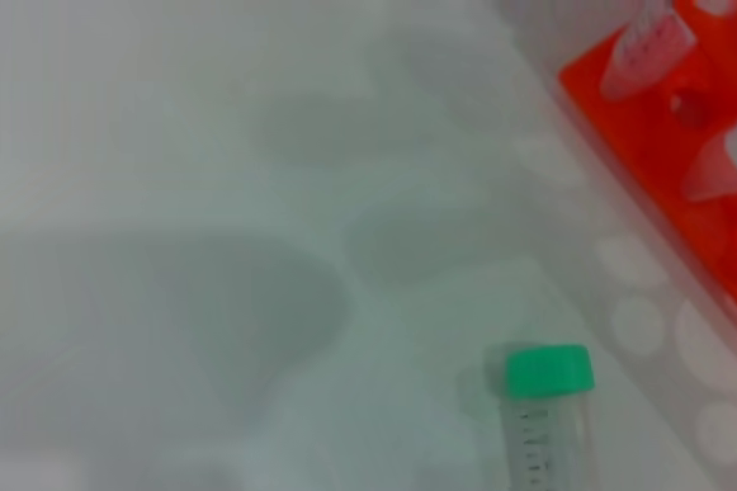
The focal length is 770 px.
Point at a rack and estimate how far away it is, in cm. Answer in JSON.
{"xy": [660, 133], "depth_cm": 21.7}
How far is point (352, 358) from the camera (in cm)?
18.9
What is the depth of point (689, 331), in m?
0.21
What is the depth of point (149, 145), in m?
0.19
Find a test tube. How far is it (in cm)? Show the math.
Position in the image: (549, 482)
Edges: (510, 477), (586, 476)
Apparent span = sqrt((586 - 510)^2 + (477 - 476)^2) = 76 px
Physical span: about 2.0 cm
Distance from the camera = focal length * physical span / apparent span = 770 * 2.0 / 76 = 20.3 cm
